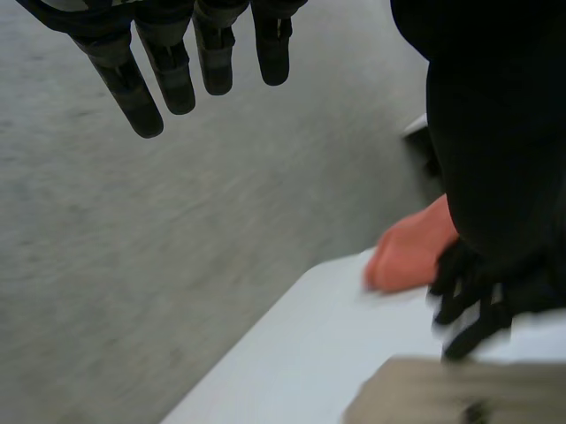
As for the point at [126, 331] and the point at [178, 148], the farther away is the point at [178, 148].
The straight-line distance between the point at [196, 240] and the point at [382, 107] is 1201mm.
From the viewpoint of this photo, the point at [13, 82] is 604mm away.
The point at [382, 107] lies at roughly 1605mm from the camera.
Looking at the point at [354, 397] and the point at [196, 240], the one further back is the point at [196, 240].
The z-distance from the camera to the point at [243, 27] is 1083mm.
From the point at [13, 82] to the point at [126, 331] it is 482mm.
In the real scene, the point at [178, 148] and the point at [354, 397] are separated by 626mm, point to point.
